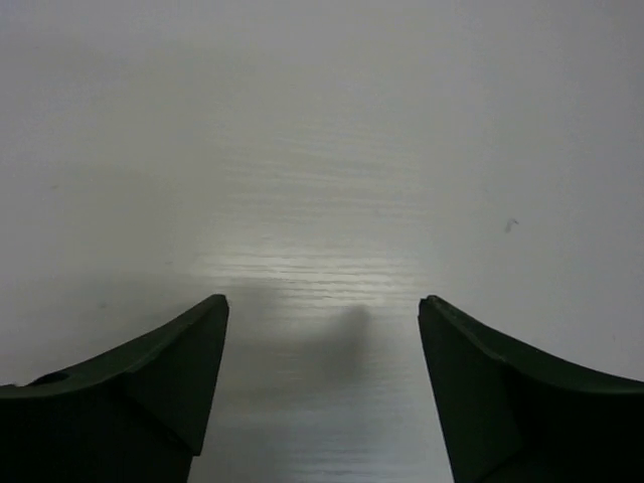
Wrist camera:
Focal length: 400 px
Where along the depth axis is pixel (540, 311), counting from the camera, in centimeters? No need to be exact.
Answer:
21 centimeters.
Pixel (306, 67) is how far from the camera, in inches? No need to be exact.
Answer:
8 inches.
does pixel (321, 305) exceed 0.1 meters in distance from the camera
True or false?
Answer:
True.
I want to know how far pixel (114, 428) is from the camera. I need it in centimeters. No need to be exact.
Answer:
7 centimeters.
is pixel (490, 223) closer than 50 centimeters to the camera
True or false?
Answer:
True.
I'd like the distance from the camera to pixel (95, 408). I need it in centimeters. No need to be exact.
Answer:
6 centimeters.
